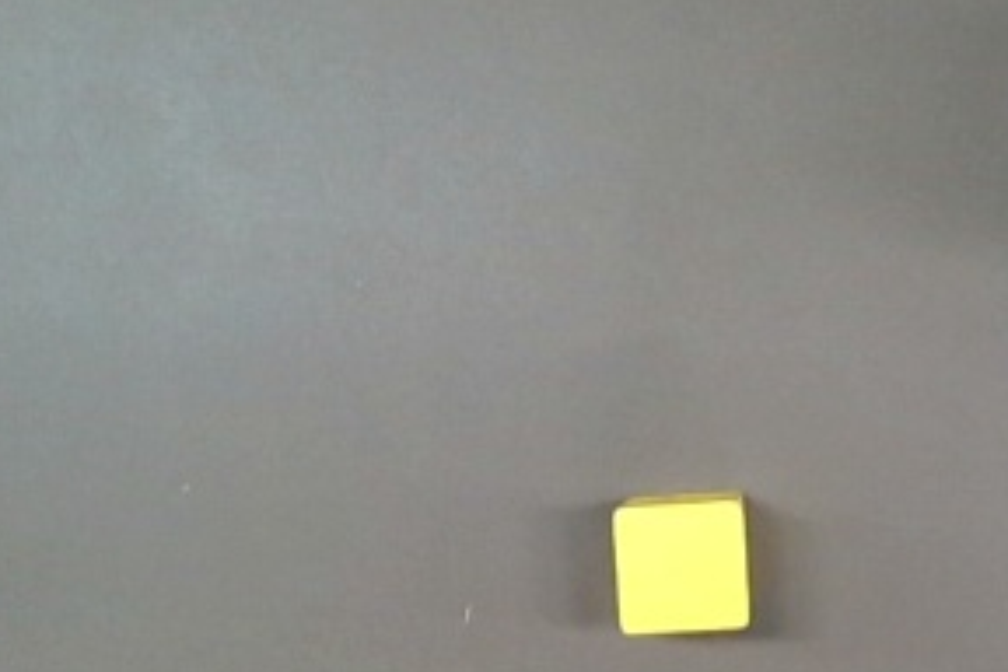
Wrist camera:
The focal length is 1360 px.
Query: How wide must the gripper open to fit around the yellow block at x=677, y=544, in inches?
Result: about 1.9 inches
